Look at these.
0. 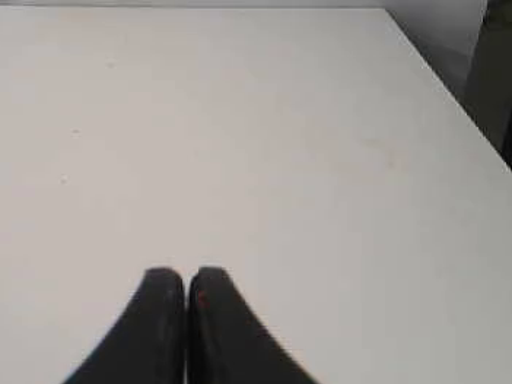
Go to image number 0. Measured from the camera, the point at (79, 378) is 8.0 centimetres away.
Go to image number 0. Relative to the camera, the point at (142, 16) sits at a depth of 65.1 centimetres.
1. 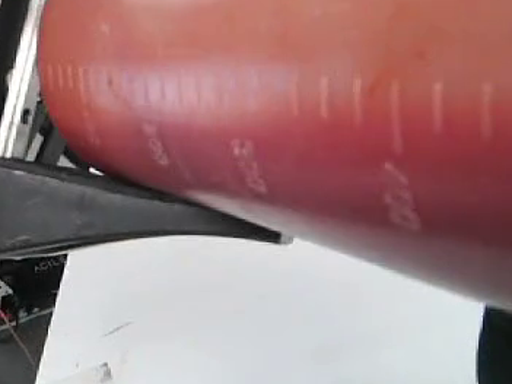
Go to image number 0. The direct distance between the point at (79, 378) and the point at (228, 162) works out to 38.3 centimetres.
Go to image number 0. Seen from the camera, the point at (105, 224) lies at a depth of 39.8 centimetres.
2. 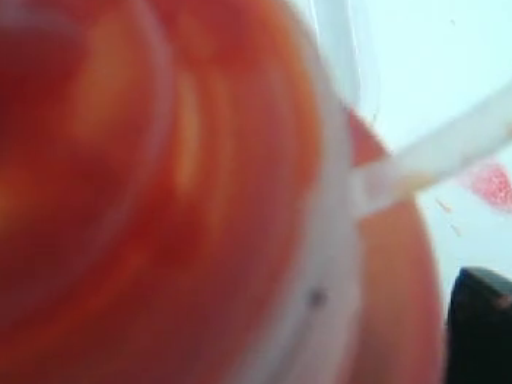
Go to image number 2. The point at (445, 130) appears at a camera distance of 24.1 centimetres.
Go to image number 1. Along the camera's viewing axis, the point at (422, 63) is 7.7 centimetres out.
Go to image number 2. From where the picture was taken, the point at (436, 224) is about 22.5 centimetres away.
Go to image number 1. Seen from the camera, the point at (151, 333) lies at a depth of 50.8 centimetres.
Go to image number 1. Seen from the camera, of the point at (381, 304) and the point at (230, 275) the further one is the point at (230, 275).
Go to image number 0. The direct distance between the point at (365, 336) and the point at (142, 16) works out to 40.7 centimetres.
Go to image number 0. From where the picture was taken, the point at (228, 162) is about 46.1 centimetres away.
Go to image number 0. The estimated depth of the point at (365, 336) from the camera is 35.2 centimetres.
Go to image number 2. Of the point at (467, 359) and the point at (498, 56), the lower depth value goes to the point at (467, 359).
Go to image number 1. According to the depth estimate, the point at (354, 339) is 43.9 centimetres from the camera.
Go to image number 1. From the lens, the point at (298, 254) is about 52.1 centimetres away.
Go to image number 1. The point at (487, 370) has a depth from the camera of 12.4 centimetres.
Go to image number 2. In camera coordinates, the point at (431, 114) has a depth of 24.5 centimetres.
